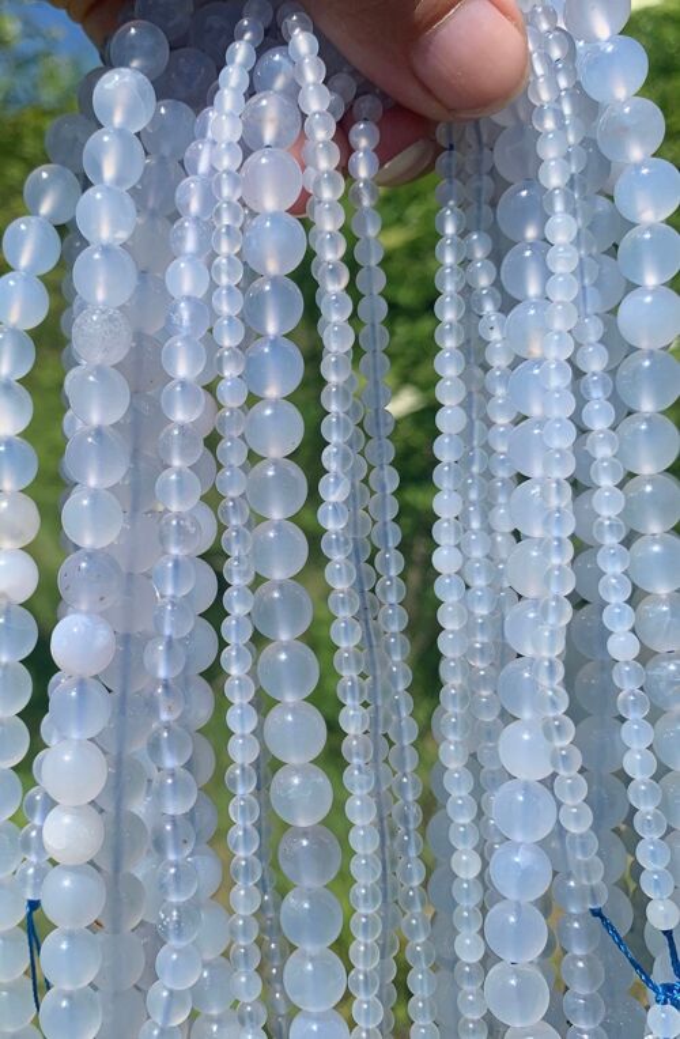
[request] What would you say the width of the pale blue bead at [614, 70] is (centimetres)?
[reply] About 1.1cm.
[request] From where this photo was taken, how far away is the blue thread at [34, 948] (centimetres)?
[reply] About 30.4cm.
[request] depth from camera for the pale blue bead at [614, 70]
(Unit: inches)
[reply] About 11.4in.
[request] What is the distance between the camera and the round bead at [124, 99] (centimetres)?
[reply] About 29.7cm.
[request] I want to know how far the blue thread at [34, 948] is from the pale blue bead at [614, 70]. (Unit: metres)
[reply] About 0.158m.
